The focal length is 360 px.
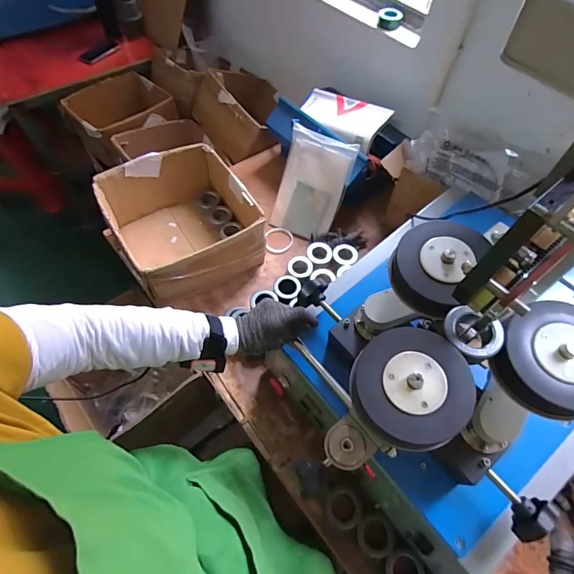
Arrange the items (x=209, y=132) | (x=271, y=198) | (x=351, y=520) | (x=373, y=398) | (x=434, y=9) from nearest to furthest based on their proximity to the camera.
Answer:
(x=373, y=398) < (x=351, y=520) < (x=434, y=9) < (x=271, y=198) < (x=209, y=132)

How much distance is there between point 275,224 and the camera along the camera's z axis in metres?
1.05

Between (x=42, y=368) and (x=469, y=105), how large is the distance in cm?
94.2

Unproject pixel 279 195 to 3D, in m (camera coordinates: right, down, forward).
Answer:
(-0.020, -0.262, 1.031)

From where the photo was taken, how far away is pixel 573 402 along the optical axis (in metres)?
0.40

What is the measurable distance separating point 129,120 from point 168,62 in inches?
10.72

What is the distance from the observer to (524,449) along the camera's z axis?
607 millimetres

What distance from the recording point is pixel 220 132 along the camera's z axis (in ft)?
4.01

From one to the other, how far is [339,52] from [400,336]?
3.285ft

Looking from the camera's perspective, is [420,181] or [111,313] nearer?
[111,313]

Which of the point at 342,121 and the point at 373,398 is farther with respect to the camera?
the point at 342,121

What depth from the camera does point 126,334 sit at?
1.448 feet

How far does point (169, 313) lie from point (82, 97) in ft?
3.76

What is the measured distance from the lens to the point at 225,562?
1.223 feet

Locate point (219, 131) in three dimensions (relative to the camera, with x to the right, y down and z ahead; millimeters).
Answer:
(-231, -528, 1226)

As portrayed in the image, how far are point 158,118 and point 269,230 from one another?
1.904ft

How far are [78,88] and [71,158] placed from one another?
13.34 inches

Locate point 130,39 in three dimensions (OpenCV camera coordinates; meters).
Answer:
(-0.592, -0.935, 1.367)

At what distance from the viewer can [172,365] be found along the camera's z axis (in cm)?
108.3

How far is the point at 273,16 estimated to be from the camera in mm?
1137

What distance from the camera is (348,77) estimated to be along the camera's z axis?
1155mm

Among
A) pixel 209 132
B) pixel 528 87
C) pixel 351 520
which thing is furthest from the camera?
pixel 209 132
